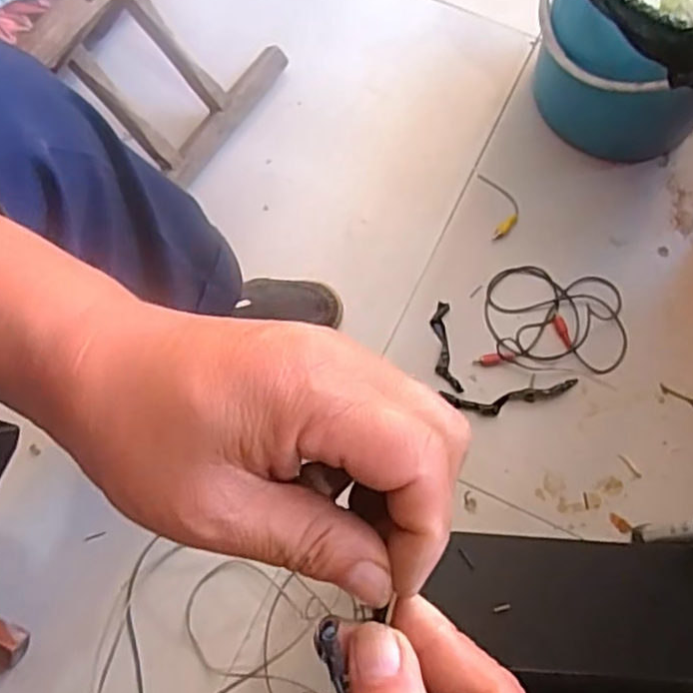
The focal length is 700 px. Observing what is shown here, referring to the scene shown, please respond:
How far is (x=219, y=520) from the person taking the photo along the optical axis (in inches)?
7.77

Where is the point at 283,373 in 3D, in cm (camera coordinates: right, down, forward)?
(-1.7, 0.8, 19.1)

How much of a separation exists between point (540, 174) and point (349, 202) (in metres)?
0.24

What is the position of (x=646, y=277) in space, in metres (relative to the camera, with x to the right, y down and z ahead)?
(0.350, -0.081, 0.808)

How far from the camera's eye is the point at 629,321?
31.00 inches

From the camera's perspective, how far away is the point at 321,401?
0.19m

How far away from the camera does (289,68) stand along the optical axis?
0.90 metres

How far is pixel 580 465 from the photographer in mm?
740

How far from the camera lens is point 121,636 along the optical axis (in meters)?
0.67

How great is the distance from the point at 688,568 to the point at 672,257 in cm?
35.2

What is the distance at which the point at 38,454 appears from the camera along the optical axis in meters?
0.73

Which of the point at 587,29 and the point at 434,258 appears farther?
the point at 434,258

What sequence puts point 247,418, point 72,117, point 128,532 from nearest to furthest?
1. point 247,418
2. point 72,117
3. point 128,532

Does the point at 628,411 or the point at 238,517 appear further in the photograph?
the point at 628,411

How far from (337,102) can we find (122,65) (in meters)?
0.29

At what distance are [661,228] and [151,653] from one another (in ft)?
2.39

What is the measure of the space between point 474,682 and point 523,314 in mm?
633

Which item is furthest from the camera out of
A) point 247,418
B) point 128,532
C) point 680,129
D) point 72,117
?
point 680,129

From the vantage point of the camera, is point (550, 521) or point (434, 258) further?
point (434, 258)

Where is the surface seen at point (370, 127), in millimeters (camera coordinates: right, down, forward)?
(31, -281, 888)

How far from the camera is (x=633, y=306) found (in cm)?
79.5

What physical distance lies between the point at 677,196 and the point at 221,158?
1.827ft

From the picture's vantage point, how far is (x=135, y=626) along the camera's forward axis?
2.196 feet
